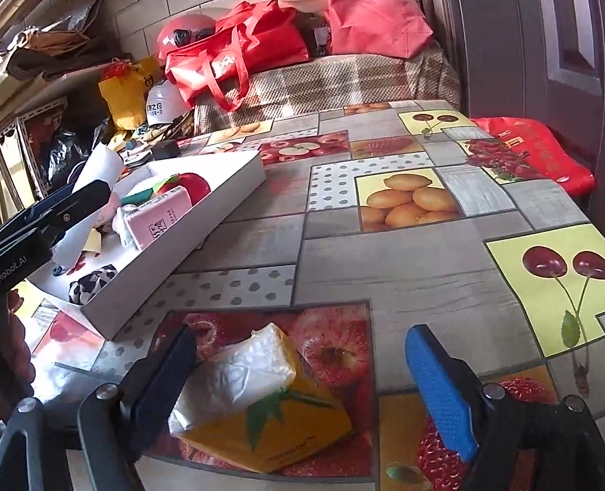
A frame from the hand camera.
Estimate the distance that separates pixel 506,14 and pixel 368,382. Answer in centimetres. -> 88.2 cm
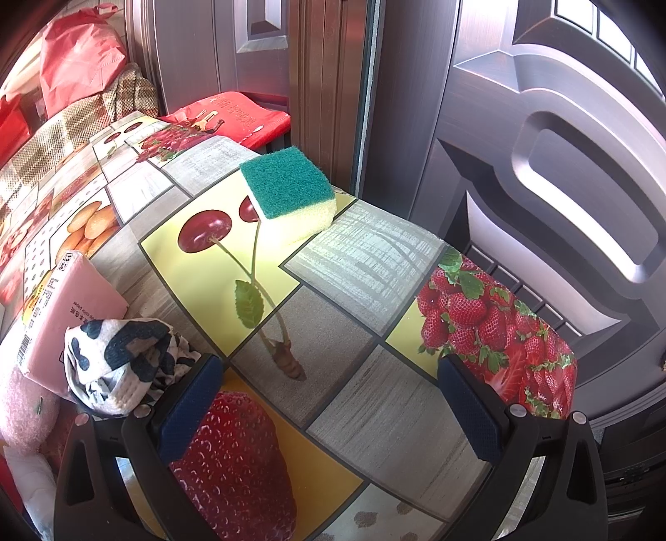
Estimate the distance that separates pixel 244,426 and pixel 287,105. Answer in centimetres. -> 57.9 cm
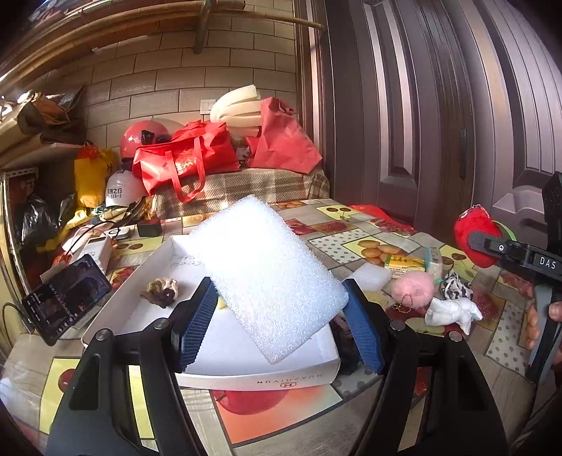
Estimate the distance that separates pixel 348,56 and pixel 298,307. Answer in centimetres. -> 118.2 cm
